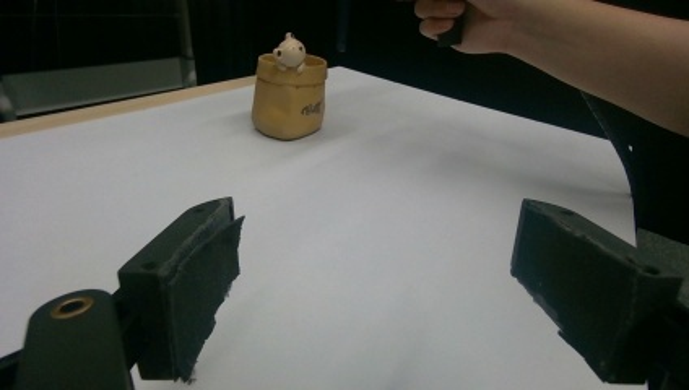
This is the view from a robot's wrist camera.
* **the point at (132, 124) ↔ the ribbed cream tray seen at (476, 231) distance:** not in the image
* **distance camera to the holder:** 363mm
